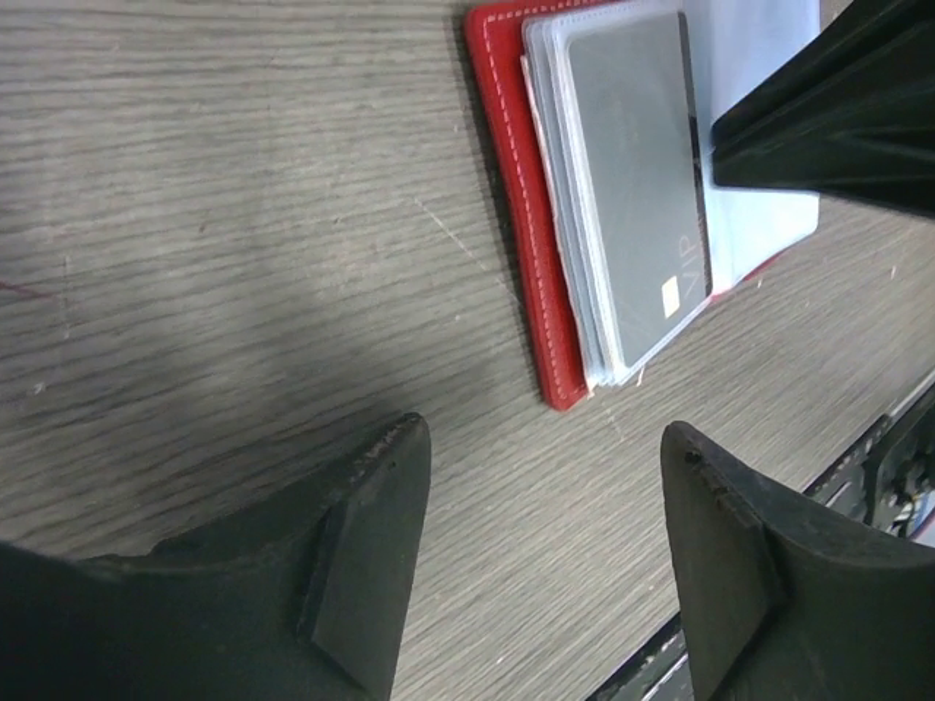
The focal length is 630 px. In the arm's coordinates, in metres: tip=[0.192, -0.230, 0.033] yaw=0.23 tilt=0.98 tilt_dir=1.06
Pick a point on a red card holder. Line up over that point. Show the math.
Red card holder: pixel (528, 208)
Going straight down, the gripper lands at: (482, 409)
Gap right in the image ≈ 0.008 m
Gap up in the image ≈ 0.052 m
Image right, in the arm's axes = (cos(yaw), sin(yaw)) = (cos(0.23), sin(0.23)) = (0.974, 0.228)
Image up, in the arm's axes = (-sin(yaw), cos(yaw)) = (-0.228, 0.974)
Move = gap right × image right + gap up × image up = 0.008 × (0.974, 0.228) + 0.052 × (-0.228, 0.974) = (-0.004, 0.052) m
New position = tip + move = (0.192, -0.230) + (-0.004, 0.052) = (0.188, -0.178) m
Length of the move = √((-0.004)² + 0.052²) = 0.052 m
Lined up before the move (within 0.02 m)? 0.052 ≥ 0.02, so no
